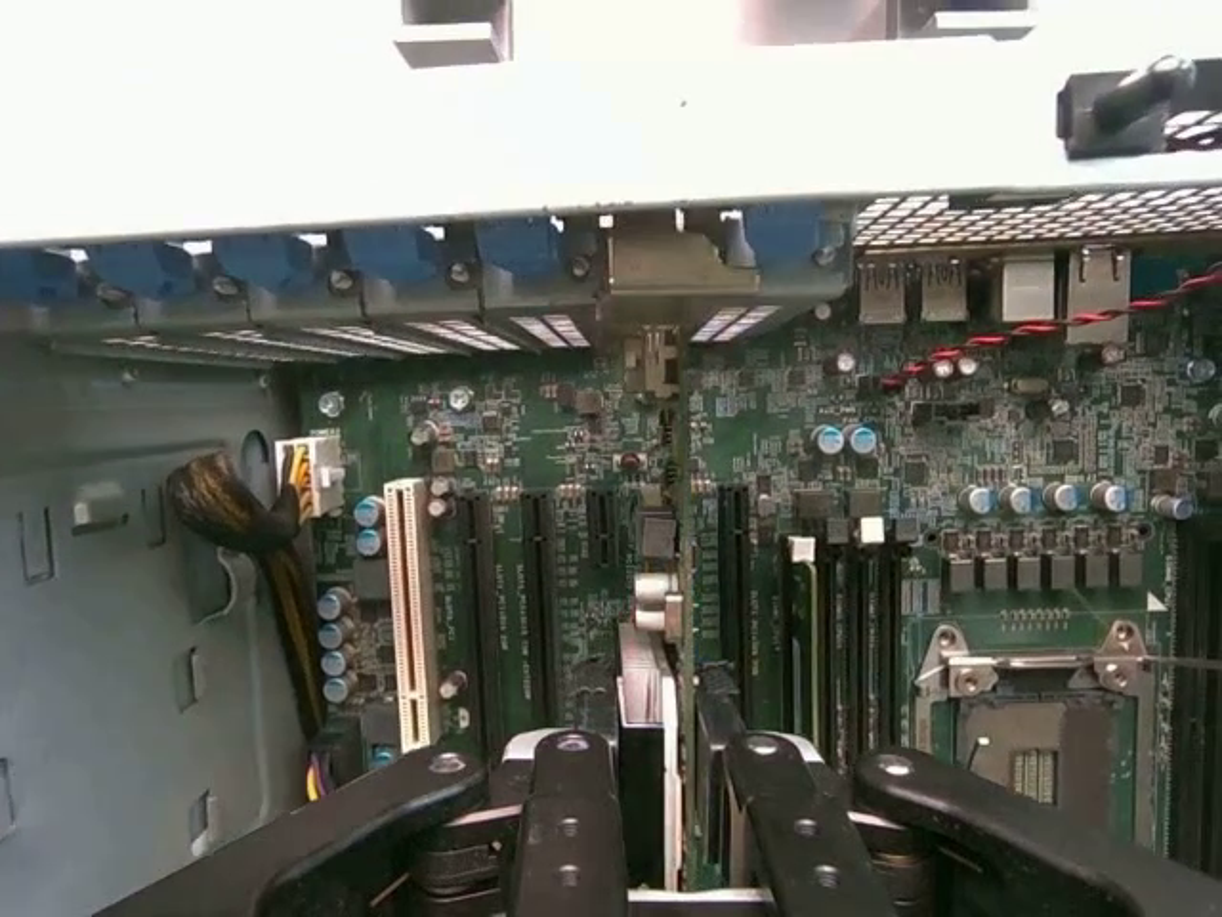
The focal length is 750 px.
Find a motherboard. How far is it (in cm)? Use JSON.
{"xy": [892, 516], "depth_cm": 23.6}
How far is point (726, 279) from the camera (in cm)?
12.5
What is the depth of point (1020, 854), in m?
0.083
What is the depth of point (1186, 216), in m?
0.175
